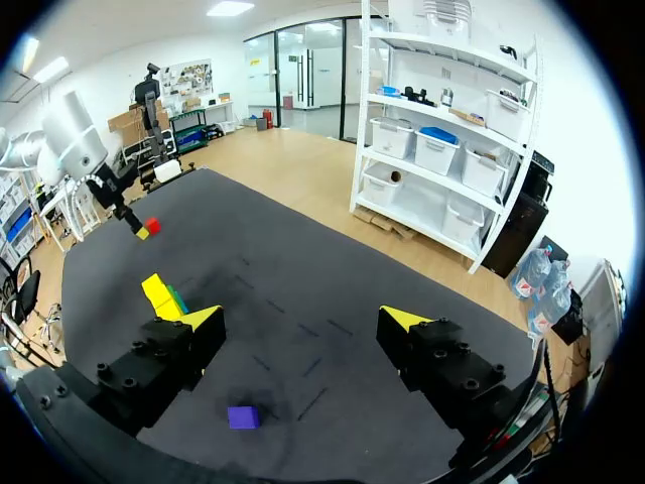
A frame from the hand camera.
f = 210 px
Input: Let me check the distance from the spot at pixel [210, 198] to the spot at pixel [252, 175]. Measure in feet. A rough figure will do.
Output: 6 ft
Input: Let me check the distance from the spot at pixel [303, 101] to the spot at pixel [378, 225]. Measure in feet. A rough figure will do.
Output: 10 ft
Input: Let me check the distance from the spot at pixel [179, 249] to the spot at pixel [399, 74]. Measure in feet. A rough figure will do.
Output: 6 ft
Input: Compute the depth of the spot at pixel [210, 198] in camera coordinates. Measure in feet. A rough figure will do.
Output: 2 ft
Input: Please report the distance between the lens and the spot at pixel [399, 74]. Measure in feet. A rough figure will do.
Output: 4 ft
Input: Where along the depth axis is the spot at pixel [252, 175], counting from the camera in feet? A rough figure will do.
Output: 7 ft
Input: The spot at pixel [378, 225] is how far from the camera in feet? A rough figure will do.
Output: 5 ft
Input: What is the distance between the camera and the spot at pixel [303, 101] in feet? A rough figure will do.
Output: 11 ft
